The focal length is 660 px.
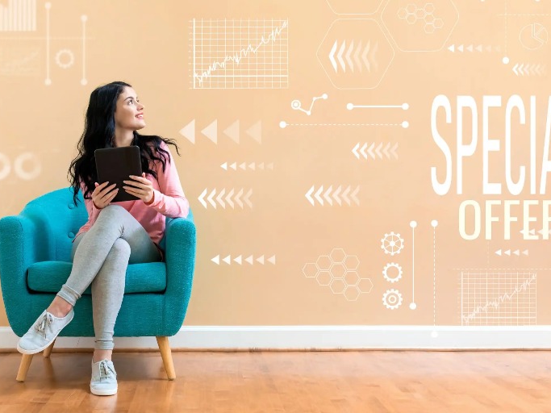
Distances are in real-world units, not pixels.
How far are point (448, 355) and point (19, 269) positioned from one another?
1.80 m

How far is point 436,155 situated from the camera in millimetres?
3025

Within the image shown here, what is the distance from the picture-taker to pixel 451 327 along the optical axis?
3020 millimetres

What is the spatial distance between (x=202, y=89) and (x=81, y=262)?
1.11 meters

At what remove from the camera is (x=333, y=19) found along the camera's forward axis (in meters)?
3.01

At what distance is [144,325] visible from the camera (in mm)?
2329

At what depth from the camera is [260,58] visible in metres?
3.01

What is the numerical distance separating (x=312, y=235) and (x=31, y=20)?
1584mm

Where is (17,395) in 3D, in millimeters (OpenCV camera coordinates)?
(-838, 614, 2162)

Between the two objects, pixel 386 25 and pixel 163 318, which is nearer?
pixel 163 318

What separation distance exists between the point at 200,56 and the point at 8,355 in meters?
1.56

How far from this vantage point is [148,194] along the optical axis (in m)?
2.34

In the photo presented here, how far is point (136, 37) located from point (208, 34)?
32 cm

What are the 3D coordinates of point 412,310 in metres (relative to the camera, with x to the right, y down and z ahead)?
(0.63, 0.48, 3.02)

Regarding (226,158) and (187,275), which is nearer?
(187,275)

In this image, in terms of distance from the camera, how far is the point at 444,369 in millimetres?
2587

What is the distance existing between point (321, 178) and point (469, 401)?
1.25m

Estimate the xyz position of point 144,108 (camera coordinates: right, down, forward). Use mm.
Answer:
(-587, -440, 2985)

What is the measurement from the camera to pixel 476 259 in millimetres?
3026

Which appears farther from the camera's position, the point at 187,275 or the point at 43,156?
the point at 43,156

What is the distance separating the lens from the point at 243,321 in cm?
300
